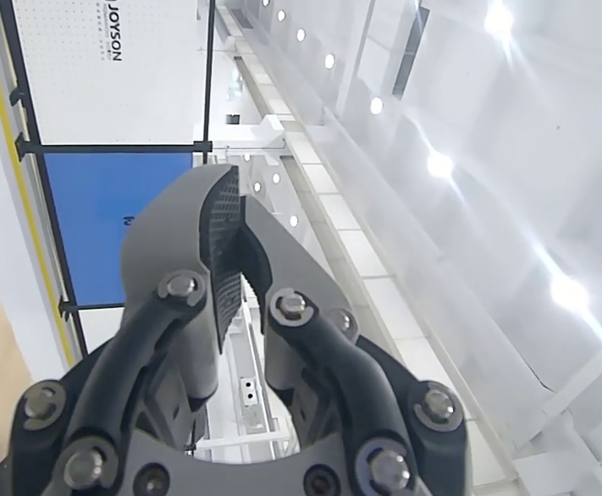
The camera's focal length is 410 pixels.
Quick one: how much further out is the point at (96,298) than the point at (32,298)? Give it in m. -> 0.67
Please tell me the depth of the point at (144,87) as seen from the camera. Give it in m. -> 2.09
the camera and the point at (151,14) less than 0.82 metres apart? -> no
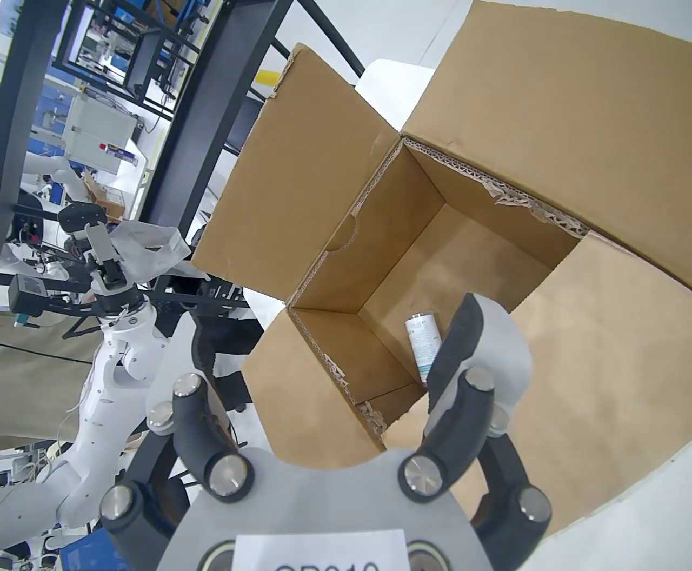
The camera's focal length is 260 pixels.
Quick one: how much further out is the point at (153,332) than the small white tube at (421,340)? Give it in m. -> 0.11
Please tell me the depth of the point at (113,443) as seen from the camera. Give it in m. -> 0.46
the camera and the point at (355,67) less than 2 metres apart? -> yes
